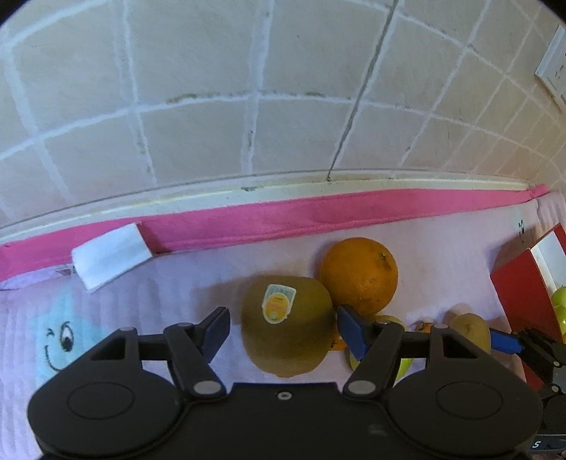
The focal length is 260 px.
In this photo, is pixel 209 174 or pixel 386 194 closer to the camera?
pixel 209 174

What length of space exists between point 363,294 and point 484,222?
0.830 ft

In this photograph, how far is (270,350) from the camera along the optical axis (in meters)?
0.14

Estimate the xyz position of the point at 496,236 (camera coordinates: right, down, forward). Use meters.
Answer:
(0.286, -0.015, 0.277)

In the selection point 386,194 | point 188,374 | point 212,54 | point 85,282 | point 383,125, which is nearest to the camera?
point 188,374

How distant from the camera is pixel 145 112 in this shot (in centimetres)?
12.9

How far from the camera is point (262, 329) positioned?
146mm

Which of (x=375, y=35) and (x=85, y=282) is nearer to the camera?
(x=375, y=35)

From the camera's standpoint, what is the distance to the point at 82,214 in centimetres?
16.8

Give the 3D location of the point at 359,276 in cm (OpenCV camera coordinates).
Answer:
(4.8, 1.9, 16.8)

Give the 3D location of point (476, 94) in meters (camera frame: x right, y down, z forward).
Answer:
(0.177, -0.142, 0.167)

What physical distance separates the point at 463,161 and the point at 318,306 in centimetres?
26.7

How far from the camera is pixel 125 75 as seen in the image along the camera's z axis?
103mm

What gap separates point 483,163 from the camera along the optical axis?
0.27 meters

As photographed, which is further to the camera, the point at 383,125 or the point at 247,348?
the point at 383,125

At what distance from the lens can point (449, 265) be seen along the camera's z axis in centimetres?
23.9

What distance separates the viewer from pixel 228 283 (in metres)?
0.19

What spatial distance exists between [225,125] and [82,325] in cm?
17.2

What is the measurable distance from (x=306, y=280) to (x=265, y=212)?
0.08 m

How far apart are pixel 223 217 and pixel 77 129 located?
0.426 feet

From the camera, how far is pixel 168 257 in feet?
0.62

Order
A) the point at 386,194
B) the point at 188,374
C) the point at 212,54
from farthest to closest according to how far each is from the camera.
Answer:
the point at 386,194 → the point at 212,54 → the point at 188,374
